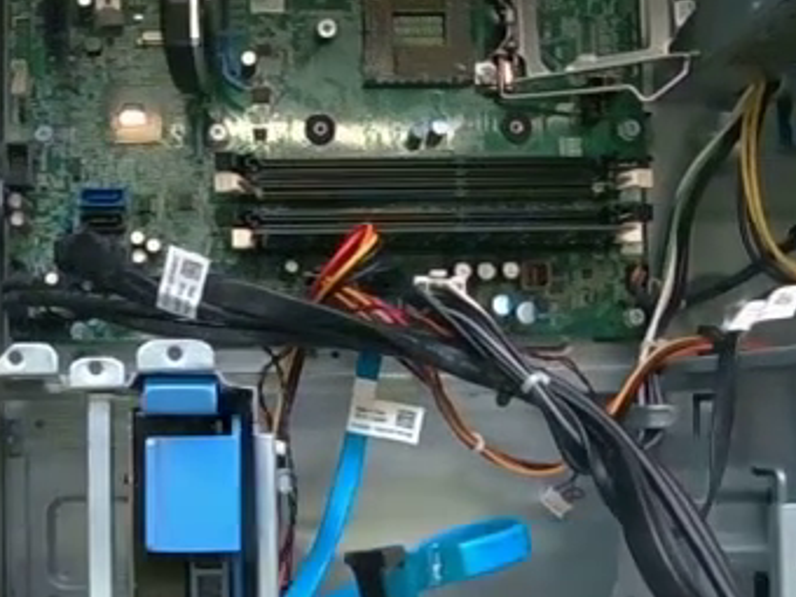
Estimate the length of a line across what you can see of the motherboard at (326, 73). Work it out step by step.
True size ≈ 24.0 cm
Edge pixels: (6, 71), (655, 76)
Size in the image = √((655 − 6)² + (76 − 71)²) = 649 px
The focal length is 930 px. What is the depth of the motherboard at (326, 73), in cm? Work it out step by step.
Depth = focal length × true size / size in the image = 930 × 24.0 / 649 = 34.4 cm
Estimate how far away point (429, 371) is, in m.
0.318
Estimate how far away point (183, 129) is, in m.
0.354
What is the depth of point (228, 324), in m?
0.283
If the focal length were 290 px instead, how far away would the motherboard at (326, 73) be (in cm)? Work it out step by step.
Depth = focal length × true size / size in the image = 290 × 24.0 / 649 = 10.7 cm
